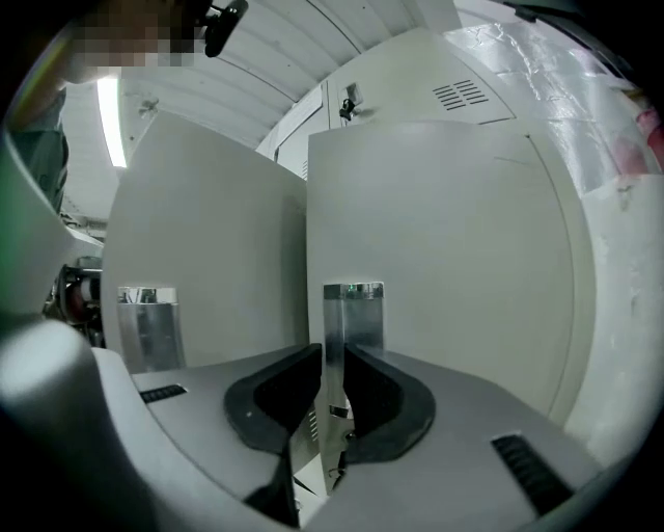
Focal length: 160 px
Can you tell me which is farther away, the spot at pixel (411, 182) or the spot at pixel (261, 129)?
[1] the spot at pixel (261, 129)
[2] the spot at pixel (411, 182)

[1] the spot at pixel (261, 129)

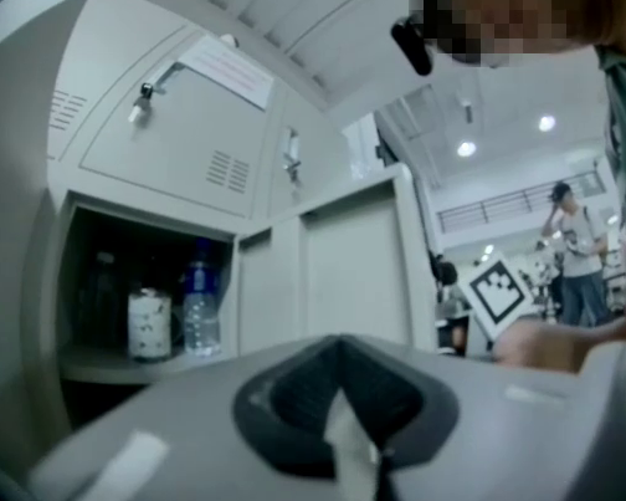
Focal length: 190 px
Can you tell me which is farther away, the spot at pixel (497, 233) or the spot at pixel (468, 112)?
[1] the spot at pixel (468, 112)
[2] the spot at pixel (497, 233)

[2] the spot at pixel (497, 233)

